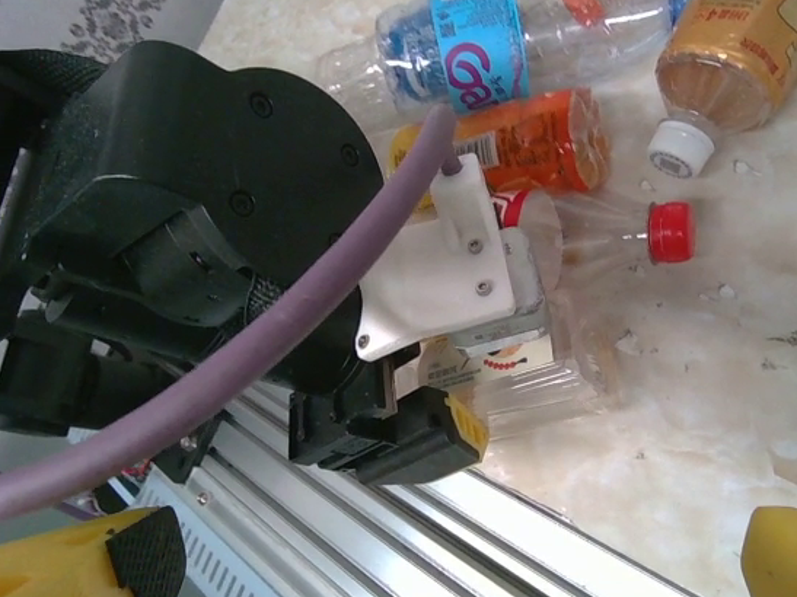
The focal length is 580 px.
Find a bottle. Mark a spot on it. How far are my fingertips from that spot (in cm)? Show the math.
Where the fingertips would meet: at (463, 535), depth ~ 9.3 cm
Bottle: at (732, 61), depth ~ 27.0 cm
Forward = object depth - fingertip depth = 27.0 - 9.3 = 17.7 cm
Right of the fingertips ~ 12.9 cm
Down from the fingertips ~ -15.8 cm
Distance = sqrt(forward**2 + right**2 + down**2) = sqrt(17.7**2 + 12.9**2 + (-15.8)**2) = 27.0 cm
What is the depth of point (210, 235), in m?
0.127
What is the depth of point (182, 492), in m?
0.464
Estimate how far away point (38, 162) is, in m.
0.161
